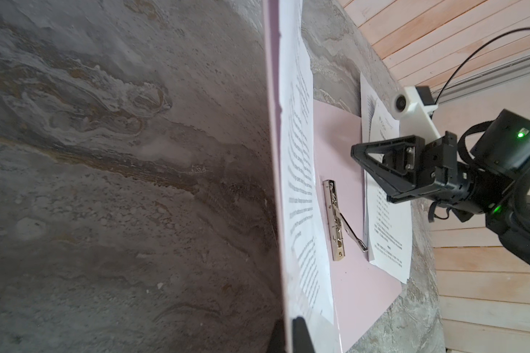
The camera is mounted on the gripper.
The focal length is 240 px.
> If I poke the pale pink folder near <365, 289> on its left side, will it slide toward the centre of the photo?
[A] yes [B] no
[B] no
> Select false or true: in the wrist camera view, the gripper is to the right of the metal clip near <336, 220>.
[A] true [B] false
[B] false
